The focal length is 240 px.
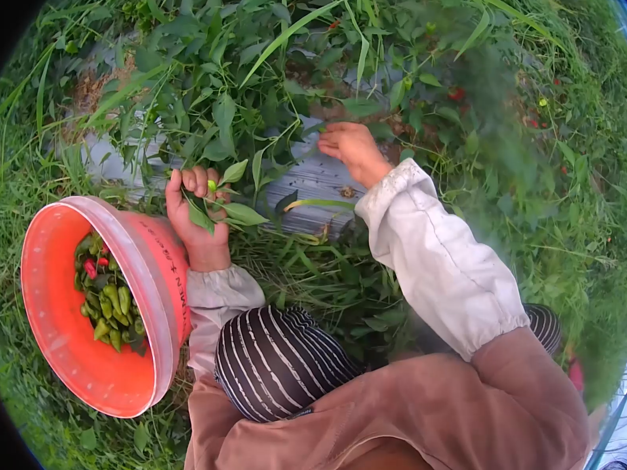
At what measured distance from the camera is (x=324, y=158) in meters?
0.488

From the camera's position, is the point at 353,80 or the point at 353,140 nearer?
the point at 353,140

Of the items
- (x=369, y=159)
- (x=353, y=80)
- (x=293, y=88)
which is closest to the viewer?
(x=293, y=88)

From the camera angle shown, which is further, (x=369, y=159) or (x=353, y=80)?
(x=353, y=80)

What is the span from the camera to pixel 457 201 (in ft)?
1.182

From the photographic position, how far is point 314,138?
47.4 cm

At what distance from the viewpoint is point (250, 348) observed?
0.628ft

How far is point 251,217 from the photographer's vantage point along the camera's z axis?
0.338 m

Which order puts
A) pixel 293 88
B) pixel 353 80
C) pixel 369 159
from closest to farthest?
pixel 293 88, pixel 369 159, pixel 353 80

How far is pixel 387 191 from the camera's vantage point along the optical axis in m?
0.292

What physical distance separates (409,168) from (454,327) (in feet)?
0.671

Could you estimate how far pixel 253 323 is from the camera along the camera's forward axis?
21.8 centimetres

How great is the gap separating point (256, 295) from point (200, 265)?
0.352 ft

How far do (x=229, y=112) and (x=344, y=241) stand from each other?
1.181 feet

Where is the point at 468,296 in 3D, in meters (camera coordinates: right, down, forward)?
(0.167, 0.067, 0.220)

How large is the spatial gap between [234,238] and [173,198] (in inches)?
8.58

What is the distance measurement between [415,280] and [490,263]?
4.51 inches

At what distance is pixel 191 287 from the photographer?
319 mm

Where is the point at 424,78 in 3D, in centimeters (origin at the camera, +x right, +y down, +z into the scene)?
(14.8, -21.8, 25.9)

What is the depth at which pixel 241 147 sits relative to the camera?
354mm

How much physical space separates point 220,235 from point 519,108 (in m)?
0.898

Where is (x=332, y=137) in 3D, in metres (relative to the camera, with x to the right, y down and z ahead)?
(0.030, -0.163, 0.383)
